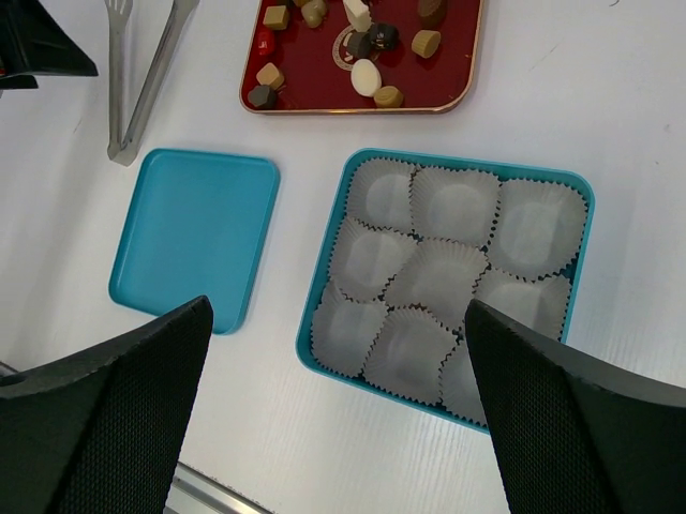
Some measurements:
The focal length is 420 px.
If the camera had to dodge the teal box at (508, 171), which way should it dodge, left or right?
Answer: left
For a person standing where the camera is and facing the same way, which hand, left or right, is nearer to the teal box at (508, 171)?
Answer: right
